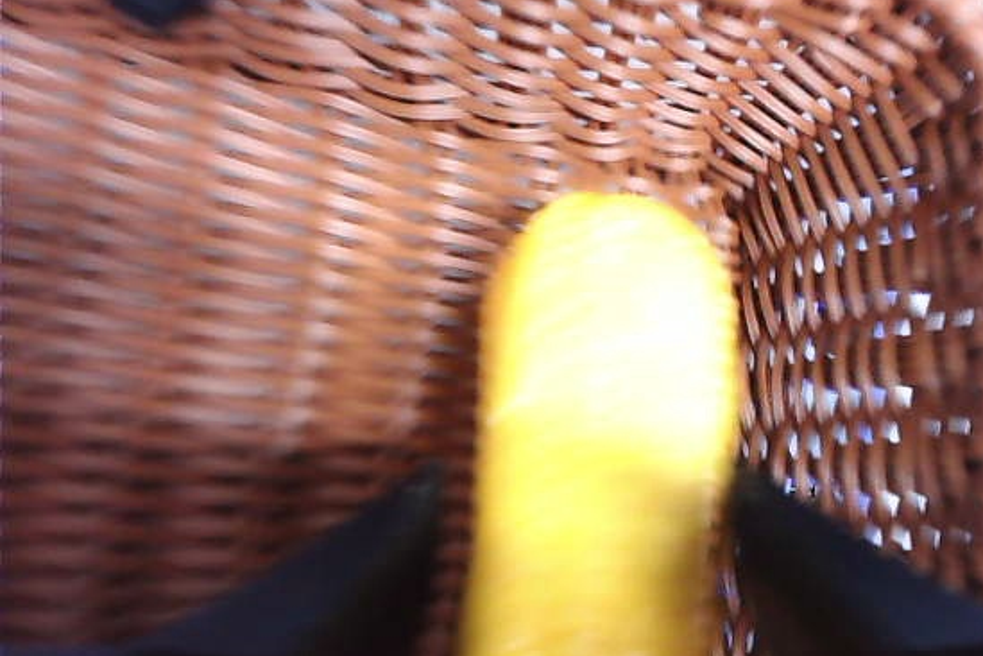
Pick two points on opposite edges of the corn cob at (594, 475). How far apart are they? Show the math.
Physical span: about 3.7 cm
Edge pixels: (478, 467), (727, 486)
Apparent span = sqrt((727 - 478)^2 + (486 - 467)^2) = 250 px
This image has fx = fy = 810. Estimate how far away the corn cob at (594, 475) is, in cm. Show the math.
Depth = focal length * physical span / apparent span = 810 * 3.7 / 250 = 12.0 cm
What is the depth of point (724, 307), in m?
0.130
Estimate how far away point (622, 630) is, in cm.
11.2
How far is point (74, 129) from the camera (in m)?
0.154
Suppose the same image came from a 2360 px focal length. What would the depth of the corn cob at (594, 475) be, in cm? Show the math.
Depth = focal length * physical span / apparent span = 2360 * 3.7 / 250 = 34.9 cm
